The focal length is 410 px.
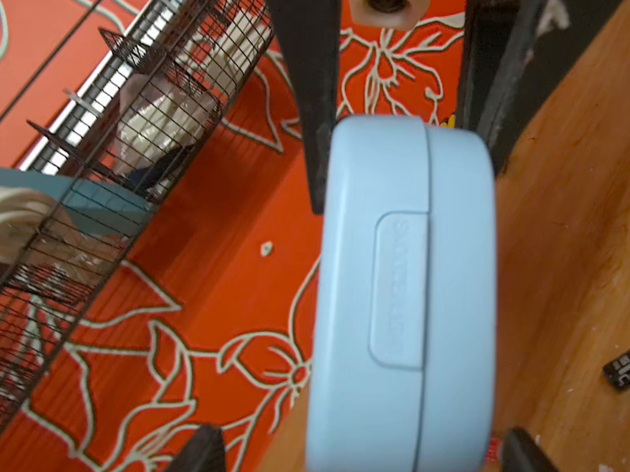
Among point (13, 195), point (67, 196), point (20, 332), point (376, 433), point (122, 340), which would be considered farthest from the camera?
point (122, 340)

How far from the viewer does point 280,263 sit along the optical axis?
0.574 metres

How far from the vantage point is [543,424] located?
233 mm

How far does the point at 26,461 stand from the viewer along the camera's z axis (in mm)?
514

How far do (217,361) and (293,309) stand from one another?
0.112m

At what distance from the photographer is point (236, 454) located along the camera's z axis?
0.559m

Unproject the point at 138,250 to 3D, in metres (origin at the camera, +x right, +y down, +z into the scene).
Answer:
(-0.206, 0.015, 0.533)

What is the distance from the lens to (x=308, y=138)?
0.107 m

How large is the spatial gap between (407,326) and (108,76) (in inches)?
20.16

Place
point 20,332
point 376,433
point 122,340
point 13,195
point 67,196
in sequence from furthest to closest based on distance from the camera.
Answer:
point 122,340, point 20,332, point 67,196, point 13,195, point 376,433

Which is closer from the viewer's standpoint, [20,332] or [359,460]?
[359,460]

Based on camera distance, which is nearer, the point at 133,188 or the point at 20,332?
the point at 133,188

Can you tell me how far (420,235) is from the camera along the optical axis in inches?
3.19

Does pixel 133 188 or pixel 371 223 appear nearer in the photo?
pixel 371 223

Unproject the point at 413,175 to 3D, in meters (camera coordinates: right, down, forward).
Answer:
(0.021, -0.012, 0.084)

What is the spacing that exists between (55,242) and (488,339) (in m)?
0.386

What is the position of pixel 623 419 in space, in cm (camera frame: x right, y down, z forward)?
(15.9, 8.9, 19.5)

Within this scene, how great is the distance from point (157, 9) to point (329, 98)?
1.606 ft

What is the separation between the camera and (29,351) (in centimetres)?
48.0

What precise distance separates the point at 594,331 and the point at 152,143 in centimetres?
38.4

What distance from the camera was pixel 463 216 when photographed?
0.267 feet

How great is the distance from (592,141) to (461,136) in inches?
12.02

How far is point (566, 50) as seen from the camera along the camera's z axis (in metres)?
0.081
